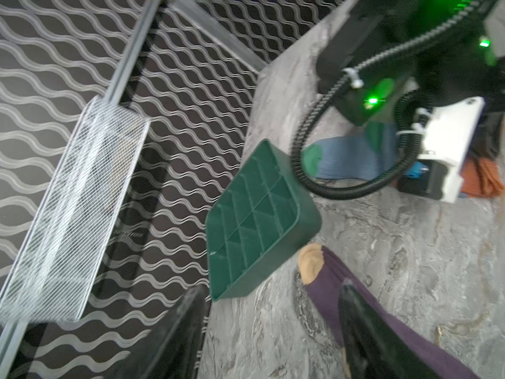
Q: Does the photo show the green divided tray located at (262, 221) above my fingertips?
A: yes
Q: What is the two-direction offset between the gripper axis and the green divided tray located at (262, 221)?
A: left: 1.6 centimeters, down: 19.8 centimeters
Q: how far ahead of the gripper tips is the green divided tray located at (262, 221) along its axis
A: about 31.6 centimeters
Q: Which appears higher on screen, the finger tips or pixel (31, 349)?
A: the finger tips
